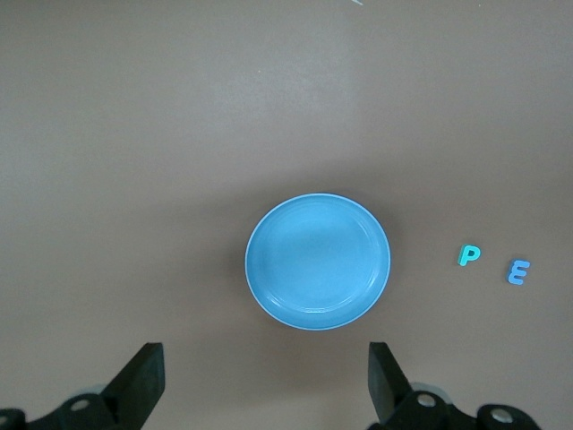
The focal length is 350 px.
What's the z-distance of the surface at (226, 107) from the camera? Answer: 446 millimeters
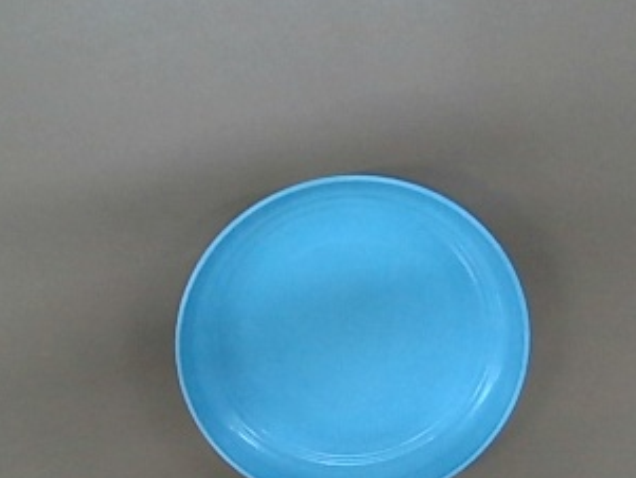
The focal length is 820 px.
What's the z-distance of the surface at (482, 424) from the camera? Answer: 477 millimeters
